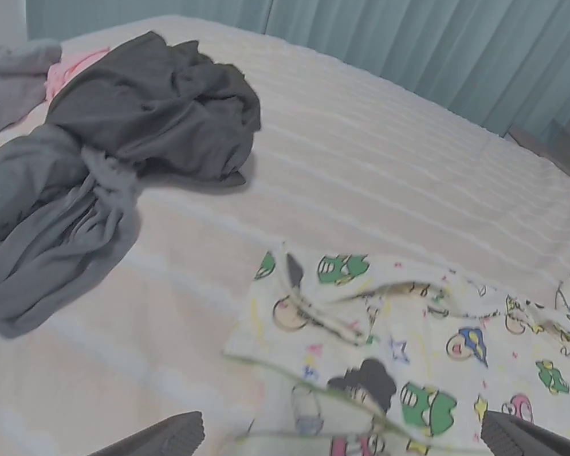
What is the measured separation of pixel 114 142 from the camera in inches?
10.23

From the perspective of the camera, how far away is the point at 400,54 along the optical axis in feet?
4.043

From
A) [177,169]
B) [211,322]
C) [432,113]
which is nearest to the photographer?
[211,322]

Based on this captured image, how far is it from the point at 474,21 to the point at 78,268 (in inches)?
63.06

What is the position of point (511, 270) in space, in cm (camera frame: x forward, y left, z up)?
(34.4, -32.1, -5.2)

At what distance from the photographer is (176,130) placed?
0.929 ft

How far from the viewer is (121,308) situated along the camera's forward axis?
0.208 metres

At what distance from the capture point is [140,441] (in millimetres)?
66

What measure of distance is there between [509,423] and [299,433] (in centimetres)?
12.6

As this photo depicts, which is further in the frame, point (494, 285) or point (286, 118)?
point (286, 118)

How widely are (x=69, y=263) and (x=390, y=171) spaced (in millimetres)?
436

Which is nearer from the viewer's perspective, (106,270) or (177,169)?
(106,270)

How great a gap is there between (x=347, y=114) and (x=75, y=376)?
62.1cm

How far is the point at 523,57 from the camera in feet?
3.414

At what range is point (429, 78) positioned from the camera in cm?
125.8

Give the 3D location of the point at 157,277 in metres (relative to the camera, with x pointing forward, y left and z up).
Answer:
(0.233, 0.103, -0.037)

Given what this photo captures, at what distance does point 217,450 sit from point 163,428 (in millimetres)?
97

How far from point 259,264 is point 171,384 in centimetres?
12.4

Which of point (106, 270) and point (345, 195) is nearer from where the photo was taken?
point (106, 270)

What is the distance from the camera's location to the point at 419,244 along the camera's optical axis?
33.4cm

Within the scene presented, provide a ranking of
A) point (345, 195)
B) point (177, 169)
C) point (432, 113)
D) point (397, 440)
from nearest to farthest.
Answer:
point (397, 440) → point (177, 169) → point (345, 195) → point (432, 113)

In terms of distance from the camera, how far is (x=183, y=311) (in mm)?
216

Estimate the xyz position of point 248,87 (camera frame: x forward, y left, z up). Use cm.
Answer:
(43.4, 5.9, 20.9)
